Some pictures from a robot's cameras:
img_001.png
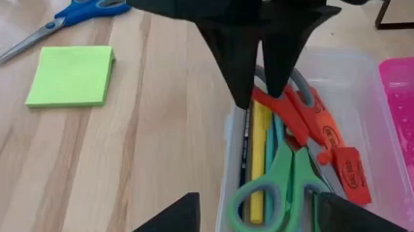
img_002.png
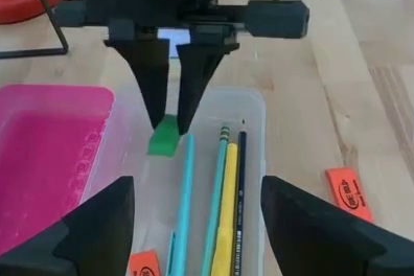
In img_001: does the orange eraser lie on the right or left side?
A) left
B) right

B)

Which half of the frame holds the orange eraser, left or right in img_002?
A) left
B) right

A)

